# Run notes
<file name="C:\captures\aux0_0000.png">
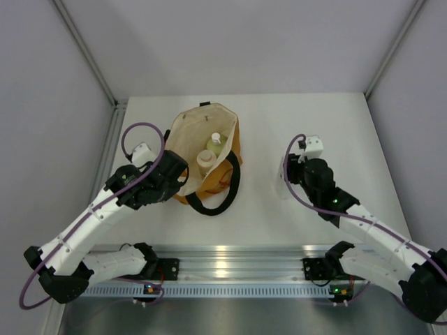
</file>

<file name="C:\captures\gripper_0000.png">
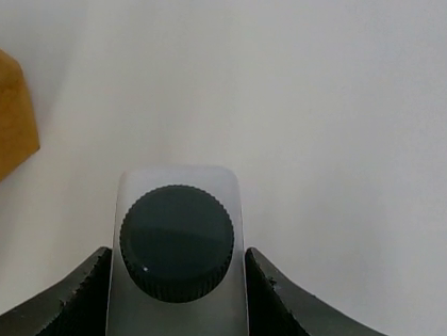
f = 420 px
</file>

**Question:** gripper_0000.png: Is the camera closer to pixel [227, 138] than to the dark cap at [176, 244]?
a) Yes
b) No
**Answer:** b

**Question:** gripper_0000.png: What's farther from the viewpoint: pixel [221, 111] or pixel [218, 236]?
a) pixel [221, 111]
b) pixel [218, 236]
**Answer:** a

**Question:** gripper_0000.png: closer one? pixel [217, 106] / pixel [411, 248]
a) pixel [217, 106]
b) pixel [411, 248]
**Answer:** b

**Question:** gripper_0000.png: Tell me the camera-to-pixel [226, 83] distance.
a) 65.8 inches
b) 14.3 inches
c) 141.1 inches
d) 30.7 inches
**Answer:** b

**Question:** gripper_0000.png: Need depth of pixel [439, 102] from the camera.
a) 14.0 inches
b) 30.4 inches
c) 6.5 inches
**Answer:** a

